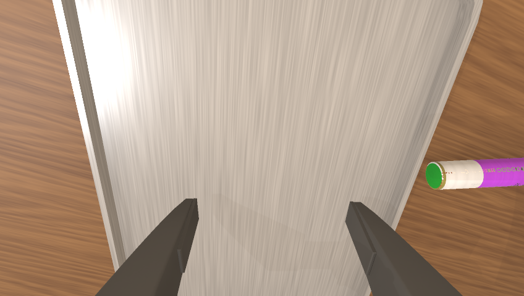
Input: If the jaws kept going straight ahead, would they pass within 2.4 centimetres of the tray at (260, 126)?
Output: no
Input: Which is closer to the manipulator's fingertips, the battery or the surface at (51, 4)?
Output: the battery
Input: Move the jaws to point at the surface at (265, 89): how far each way? A rough figure will do.
Output: left by 0 centimetres, up by 6 centimetres
Input: TCP to the surface at (87, 253), side/vertical/depth components? A rough figure will do.
Output: left by 11 centimetres, down by 5 centimetres, forward by 1 centimetre
